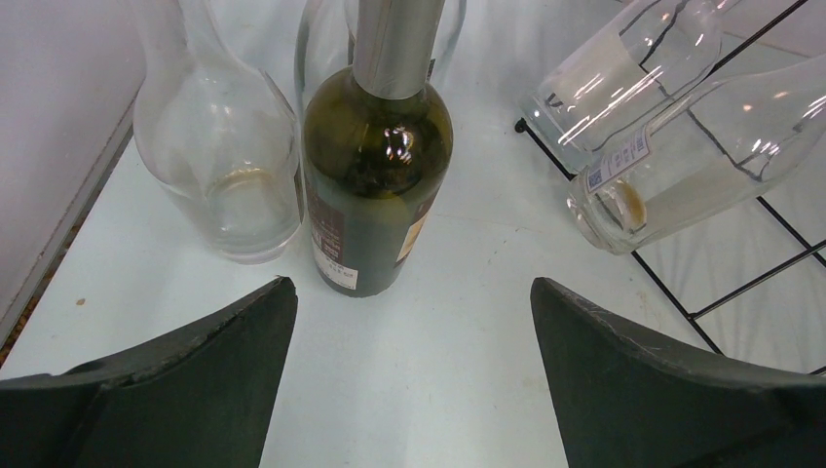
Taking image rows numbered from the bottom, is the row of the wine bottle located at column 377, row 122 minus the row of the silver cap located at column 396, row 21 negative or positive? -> Negative.
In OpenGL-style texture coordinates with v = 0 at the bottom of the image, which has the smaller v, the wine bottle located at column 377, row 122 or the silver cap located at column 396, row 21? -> The wine bottle.
